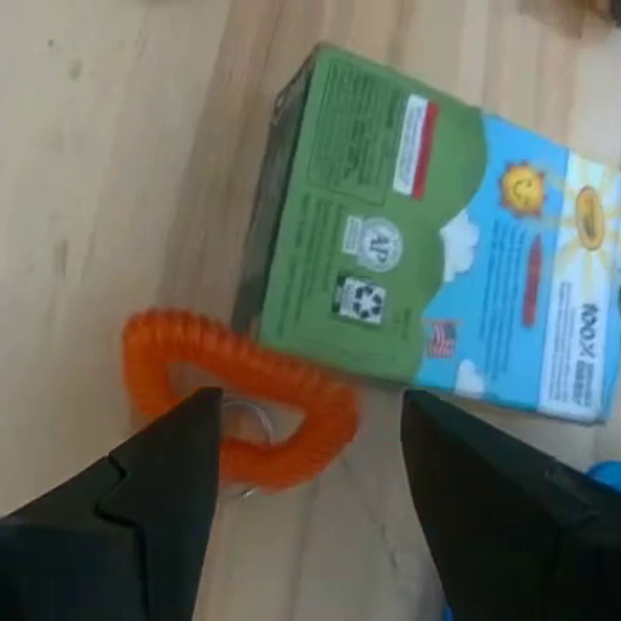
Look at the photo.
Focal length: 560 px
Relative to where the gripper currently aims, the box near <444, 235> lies 3.1 centimetres to the right and 2.6 centimetres up.
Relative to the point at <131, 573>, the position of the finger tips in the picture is higher.
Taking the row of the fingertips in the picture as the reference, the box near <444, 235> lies above it.
